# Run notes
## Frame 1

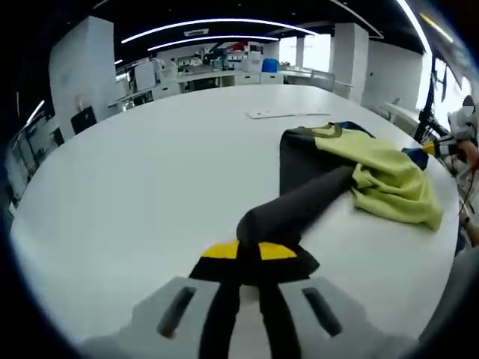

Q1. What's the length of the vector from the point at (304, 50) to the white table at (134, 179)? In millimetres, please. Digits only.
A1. 6846

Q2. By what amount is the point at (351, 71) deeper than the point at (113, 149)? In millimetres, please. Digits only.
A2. 2394

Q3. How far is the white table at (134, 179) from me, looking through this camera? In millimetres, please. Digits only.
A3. 228

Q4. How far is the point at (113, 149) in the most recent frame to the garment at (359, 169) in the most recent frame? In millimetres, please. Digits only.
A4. 571

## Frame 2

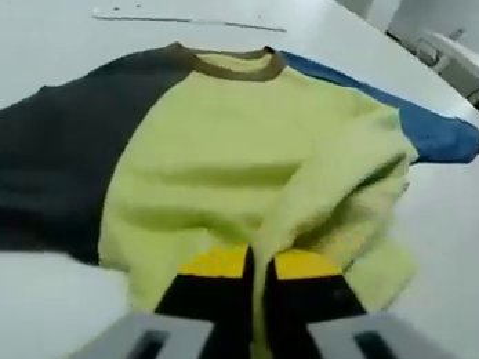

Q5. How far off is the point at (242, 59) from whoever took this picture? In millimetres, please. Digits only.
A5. 298

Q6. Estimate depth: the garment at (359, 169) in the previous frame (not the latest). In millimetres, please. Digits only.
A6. 195

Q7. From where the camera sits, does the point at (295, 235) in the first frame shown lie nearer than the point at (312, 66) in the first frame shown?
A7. yes

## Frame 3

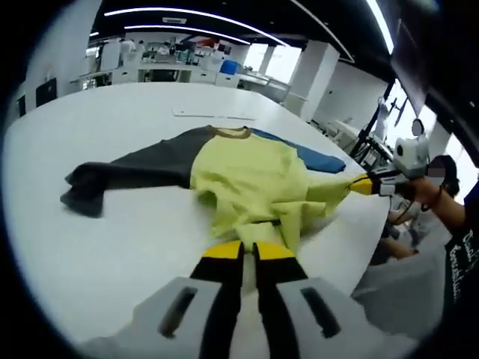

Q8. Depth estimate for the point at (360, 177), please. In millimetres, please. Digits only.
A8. 261

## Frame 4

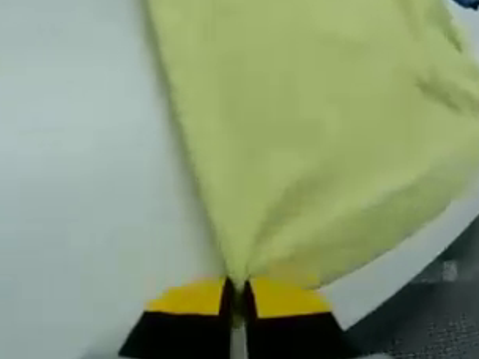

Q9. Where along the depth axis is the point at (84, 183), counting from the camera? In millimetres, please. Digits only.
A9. 117

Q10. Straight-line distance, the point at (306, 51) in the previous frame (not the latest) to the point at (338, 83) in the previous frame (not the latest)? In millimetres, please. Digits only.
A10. 1470

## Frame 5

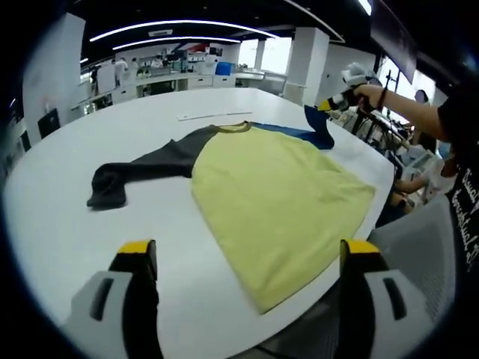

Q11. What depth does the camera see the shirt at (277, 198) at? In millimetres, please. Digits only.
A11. 263

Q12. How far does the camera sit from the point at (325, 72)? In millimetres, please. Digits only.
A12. 3893

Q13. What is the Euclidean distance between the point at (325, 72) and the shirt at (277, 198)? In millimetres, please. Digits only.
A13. 5628

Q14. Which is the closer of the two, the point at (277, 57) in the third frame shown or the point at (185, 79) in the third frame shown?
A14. point at (185, 79) in the third frame shown

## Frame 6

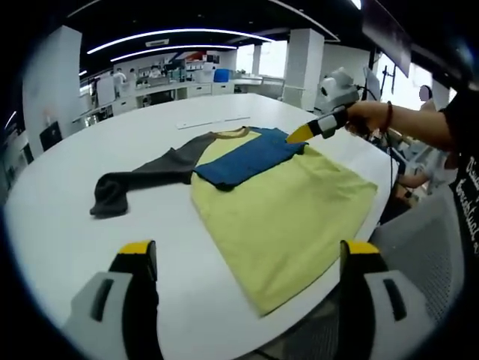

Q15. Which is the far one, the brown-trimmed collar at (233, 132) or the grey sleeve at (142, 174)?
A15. brown-trimmed collar

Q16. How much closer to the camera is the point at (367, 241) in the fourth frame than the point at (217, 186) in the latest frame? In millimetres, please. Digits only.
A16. 116

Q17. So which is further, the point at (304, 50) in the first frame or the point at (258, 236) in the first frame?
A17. point at (304, 50) in the first frame

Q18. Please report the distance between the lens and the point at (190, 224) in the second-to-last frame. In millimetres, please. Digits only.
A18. 206

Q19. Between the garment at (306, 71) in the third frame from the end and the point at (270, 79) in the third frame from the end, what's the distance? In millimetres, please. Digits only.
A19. 27

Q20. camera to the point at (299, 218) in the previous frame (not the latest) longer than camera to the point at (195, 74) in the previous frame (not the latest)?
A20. no

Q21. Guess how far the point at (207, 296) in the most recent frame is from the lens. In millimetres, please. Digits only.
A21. 136

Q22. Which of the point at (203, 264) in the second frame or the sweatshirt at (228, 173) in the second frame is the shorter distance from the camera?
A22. point at (203, 264) in the second frame

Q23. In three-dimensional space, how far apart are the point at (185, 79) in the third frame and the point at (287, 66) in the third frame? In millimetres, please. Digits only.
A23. 4322

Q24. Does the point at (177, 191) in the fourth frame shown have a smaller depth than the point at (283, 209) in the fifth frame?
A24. yes

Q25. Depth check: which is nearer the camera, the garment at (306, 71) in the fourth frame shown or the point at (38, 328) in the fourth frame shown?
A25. point at (38, 328) in the fourth frame shown

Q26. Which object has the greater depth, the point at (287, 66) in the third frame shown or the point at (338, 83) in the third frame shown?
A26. point at (287, 66) in the third frame shown

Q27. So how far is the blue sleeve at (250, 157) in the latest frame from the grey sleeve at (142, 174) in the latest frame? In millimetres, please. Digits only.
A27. 237

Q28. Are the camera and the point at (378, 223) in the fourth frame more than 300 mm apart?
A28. no

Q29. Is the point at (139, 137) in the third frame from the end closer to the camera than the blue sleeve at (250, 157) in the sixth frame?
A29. yes

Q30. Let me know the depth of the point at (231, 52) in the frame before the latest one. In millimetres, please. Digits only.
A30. 5288

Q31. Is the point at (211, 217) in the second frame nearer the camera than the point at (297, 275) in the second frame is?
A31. no

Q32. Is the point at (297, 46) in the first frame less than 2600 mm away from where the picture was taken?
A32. no

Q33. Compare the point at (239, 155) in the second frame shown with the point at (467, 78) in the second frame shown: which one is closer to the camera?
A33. point at (239, 155) in the second frame shown

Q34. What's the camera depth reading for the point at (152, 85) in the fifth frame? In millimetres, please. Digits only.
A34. 2340

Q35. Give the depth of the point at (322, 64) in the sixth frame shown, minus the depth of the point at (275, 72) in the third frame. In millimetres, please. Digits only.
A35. -1226

